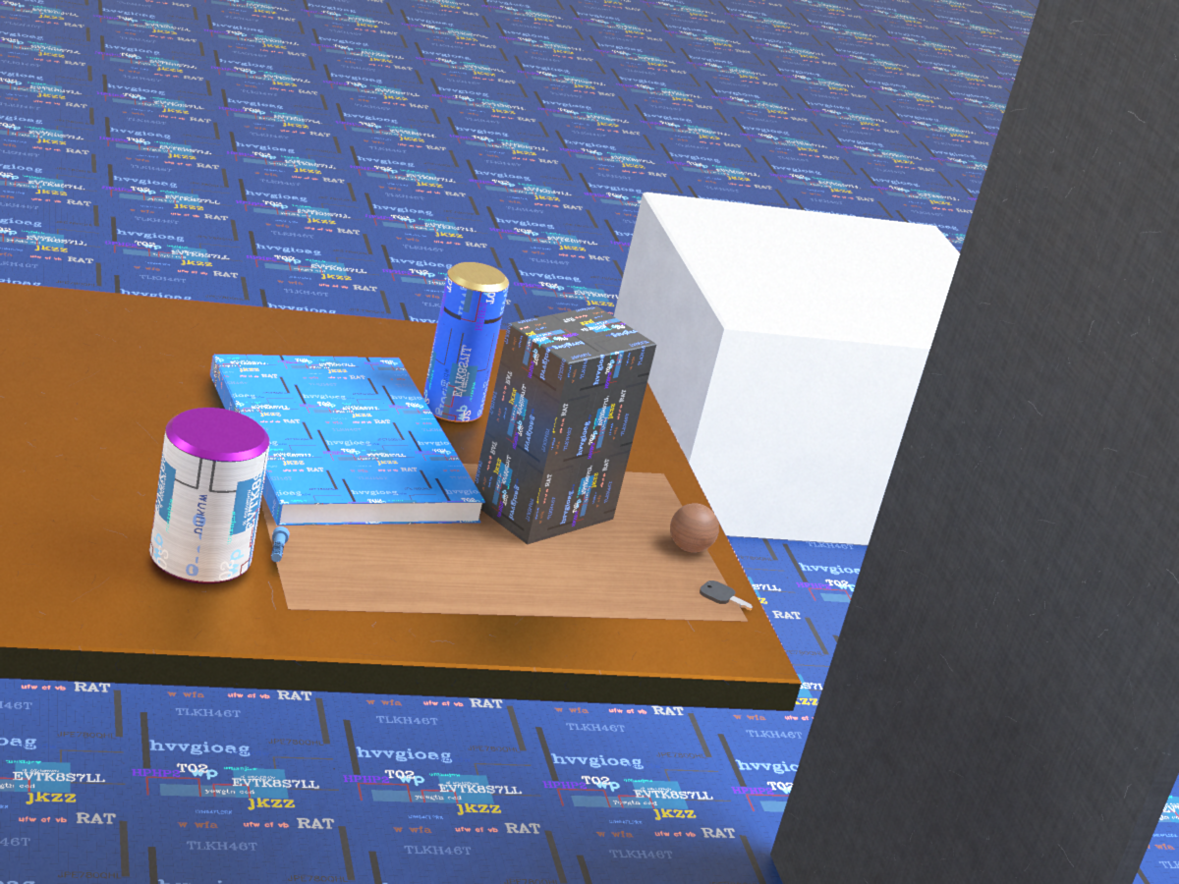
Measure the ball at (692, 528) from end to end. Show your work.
True size: about 3.9 cm
Endpoints: (677, 544), (711, 510)
Apparent size = sqrt((711 - 677)^2 + (544 - 510)^2) = 48 px
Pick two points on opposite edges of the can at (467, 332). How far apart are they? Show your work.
True size: about 14.0 cm
Endpoints: (449, 421), (481, 263)
Apparent size = sqrt((481 - 449)^2 + (421 - 263)^2) = 161 px
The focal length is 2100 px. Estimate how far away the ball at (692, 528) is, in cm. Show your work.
Depth = focal length * true size / apparent size = 2100 * 3.9 / 48 = 170.6 cm
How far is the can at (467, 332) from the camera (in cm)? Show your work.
Depth = focal length * true size / apparent size = 2100 * 14.0 / 161 = 182.6 cm
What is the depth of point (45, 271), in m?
3.40
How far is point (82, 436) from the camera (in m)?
1.67
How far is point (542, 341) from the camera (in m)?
1.62
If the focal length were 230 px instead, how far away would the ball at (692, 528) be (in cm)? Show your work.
Depth = focal length * true size / apparent size = 230 * 3.9 / 48 = 18.7 cm
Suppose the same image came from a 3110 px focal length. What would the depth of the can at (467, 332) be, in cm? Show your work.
Depth = focal length * true size / apparent size = 3110 * 14.0 / 161 = 270.4 cm
